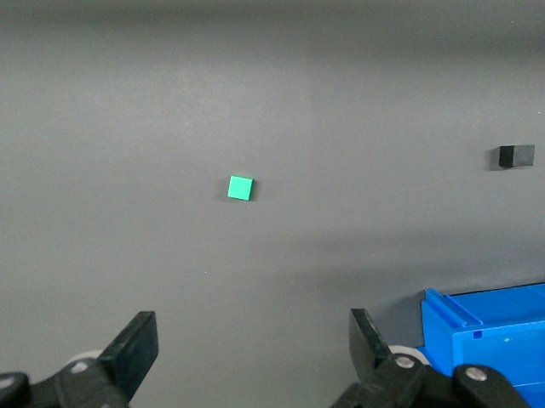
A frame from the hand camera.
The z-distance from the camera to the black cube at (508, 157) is 564 millimeters.
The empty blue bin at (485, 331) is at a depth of 464 millimeters.
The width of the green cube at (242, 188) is 41 millimeters.
